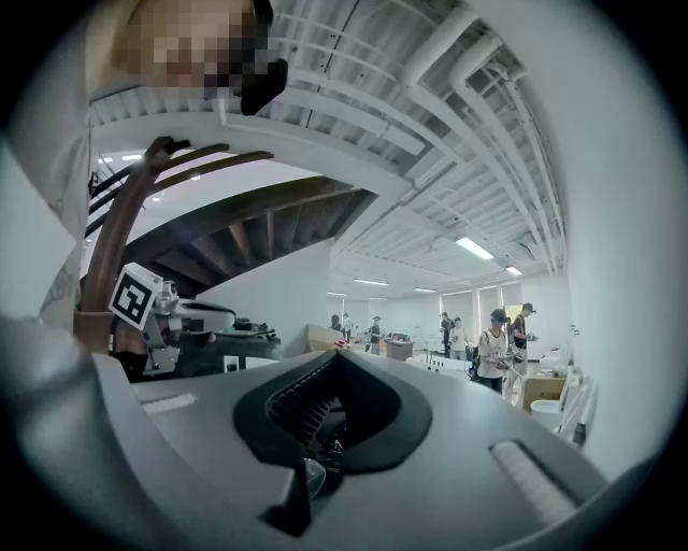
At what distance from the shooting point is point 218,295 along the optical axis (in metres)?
1.743

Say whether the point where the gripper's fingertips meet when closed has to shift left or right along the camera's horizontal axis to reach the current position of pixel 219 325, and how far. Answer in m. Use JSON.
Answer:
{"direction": "left", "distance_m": 0.172}

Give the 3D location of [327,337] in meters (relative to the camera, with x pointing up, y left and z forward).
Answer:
(-0.906, 0.198, 2.131)

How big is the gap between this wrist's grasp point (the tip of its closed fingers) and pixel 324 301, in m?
2.272

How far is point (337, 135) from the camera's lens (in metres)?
1.042

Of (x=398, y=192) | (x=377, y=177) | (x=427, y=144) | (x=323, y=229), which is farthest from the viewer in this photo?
(x=323, y=229)

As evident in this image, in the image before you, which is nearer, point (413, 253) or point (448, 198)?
point (448, 198)

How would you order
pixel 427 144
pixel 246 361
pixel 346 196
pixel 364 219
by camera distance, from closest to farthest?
pixel 246 361, pixel 427 144, pixel 346 196, pixel 364 219

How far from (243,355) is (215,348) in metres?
0.159

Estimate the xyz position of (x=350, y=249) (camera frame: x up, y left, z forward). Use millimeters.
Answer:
(433, -180, 3150)

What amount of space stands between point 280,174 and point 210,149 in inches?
22.29

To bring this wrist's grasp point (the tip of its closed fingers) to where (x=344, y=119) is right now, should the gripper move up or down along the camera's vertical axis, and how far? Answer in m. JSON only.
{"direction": "up", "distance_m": 0.909}

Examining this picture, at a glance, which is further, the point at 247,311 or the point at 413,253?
the point at 413,253

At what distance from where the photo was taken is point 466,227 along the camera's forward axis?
2038mm

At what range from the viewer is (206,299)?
1668 millimetres

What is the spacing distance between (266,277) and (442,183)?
7.102 ft

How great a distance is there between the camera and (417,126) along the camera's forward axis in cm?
66.9

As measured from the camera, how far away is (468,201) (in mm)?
1533

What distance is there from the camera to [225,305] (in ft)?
5.764

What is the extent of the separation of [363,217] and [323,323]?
5.015ft

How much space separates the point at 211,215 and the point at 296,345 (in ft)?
5.993

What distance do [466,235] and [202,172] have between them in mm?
2633

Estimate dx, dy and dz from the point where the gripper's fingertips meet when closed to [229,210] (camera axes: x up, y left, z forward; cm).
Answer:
(43.3, 69.3, 75.7)

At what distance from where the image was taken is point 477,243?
5.969 ft

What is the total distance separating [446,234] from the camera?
2.067m

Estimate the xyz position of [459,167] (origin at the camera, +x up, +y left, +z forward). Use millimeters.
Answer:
(714, -809, 859)

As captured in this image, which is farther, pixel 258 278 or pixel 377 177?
pixel 258 278
